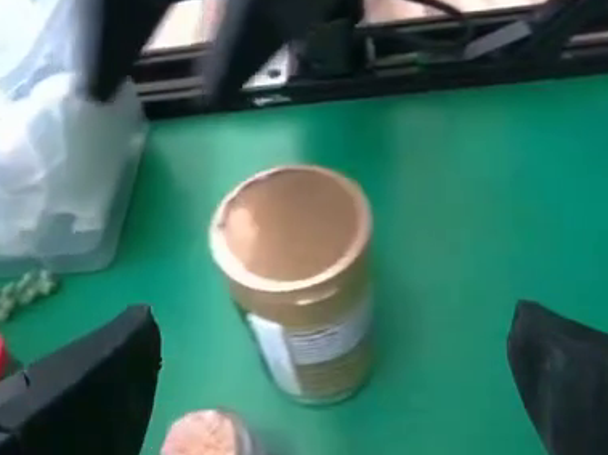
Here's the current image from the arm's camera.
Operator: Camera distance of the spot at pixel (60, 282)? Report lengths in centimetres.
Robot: Approx. 32.0 centimeters
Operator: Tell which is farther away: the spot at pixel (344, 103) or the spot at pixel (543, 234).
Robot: The spot at pixel (344, 103)
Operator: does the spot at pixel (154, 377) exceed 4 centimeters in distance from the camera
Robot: Yes
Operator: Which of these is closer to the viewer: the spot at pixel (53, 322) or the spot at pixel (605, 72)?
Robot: The spot at pixel (53, 322)
